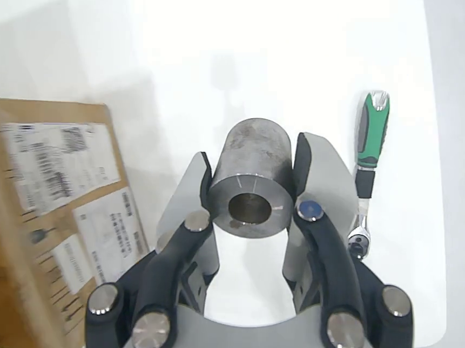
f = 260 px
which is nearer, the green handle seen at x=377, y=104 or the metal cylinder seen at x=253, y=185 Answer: metal cylinder
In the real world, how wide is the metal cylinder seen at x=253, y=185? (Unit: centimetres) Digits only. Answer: 3.1
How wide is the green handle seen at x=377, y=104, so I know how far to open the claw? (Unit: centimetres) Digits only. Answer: 2.8
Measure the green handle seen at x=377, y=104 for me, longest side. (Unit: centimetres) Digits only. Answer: 8.7
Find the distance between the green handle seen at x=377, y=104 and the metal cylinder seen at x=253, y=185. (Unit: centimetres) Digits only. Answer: 23.1
